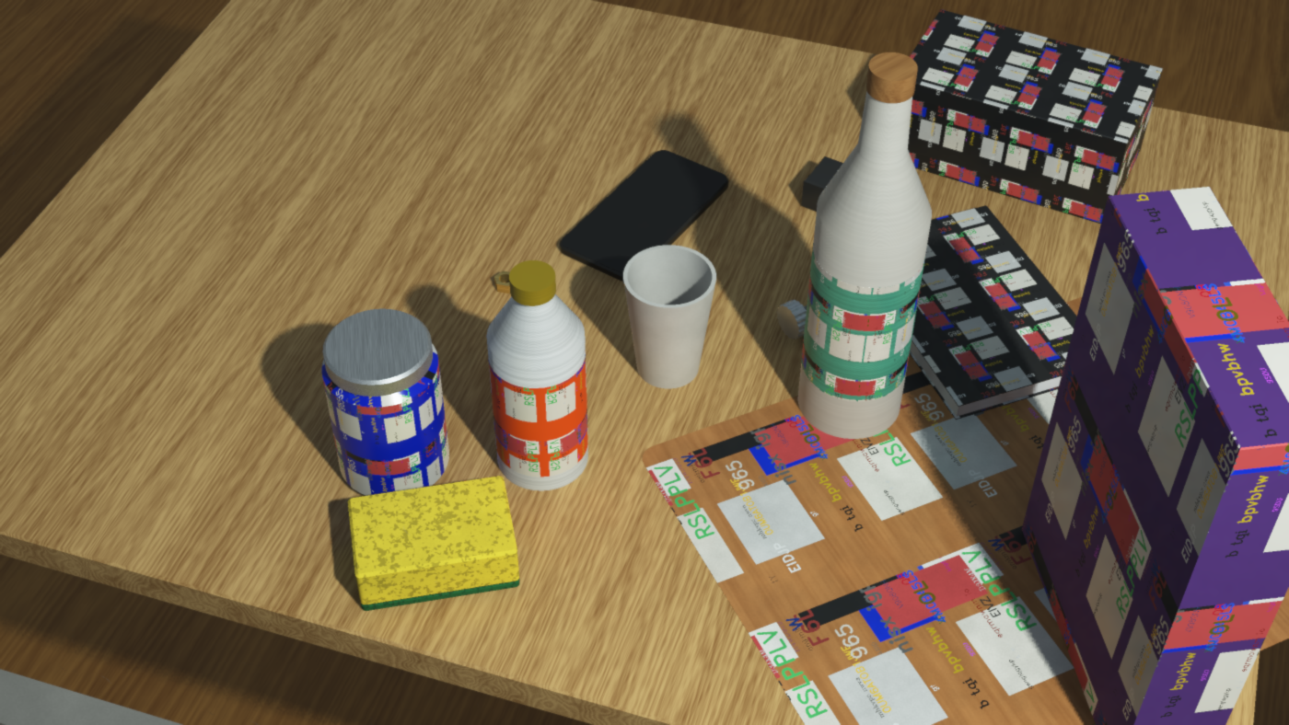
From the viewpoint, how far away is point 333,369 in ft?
3.63

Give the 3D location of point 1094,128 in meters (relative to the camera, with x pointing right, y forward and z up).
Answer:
(0.359, 1.344, 0.187)

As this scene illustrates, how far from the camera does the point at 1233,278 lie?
2.965 ft

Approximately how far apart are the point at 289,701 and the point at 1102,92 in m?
1.19

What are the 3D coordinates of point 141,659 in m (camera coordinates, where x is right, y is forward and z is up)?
(-0.611, 2.043, -0.360)

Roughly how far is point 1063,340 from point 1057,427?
21.7cm

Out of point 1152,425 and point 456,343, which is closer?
point 1152,425

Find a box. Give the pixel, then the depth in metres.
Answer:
[1027, 114], 1.357 metres

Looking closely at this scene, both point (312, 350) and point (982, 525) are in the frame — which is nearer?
point (982, 525)

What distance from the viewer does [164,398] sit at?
125.1 centimetres

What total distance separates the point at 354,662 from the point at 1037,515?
3.707 ft

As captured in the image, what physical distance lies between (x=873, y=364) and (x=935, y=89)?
319mm

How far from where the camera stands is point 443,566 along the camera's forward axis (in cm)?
109.8

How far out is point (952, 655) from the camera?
43.04 inches

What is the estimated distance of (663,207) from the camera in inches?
54.92

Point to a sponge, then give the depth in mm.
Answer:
[433, 543], 1108 mm

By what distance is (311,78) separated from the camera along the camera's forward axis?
1533 millimetres

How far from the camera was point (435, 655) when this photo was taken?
1.09m
